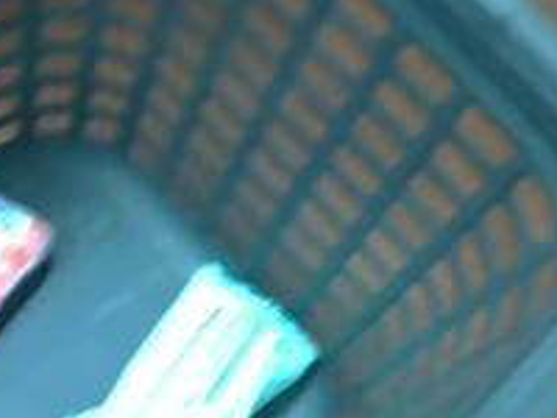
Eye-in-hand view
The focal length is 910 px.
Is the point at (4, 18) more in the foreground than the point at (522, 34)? No.
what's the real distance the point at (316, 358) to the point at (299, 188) 101 millimeters.
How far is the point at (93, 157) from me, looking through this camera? 520 millimeters.
